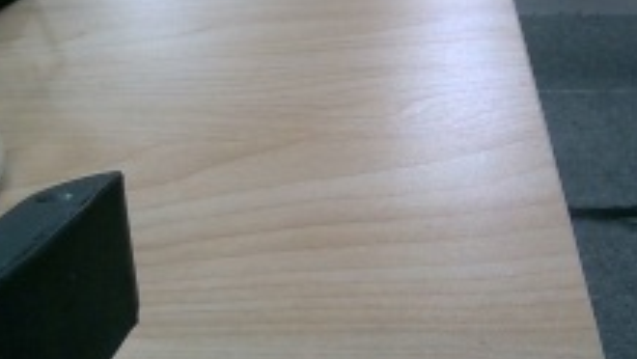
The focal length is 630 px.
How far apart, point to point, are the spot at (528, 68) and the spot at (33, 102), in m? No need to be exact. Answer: Straight line: 0.21 meters.
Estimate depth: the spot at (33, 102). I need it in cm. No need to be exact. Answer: Roughly 28 centimeters from the viewpoint.
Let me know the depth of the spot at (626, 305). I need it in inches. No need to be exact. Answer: Roughly 36 inches from the viewpoint.
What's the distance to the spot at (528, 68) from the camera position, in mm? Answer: The spot at (528, 68) sits about 249 millimeters away.
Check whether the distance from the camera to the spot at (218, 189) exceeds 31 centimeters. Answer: No
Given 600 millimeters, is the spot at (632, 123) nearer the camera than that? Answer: No
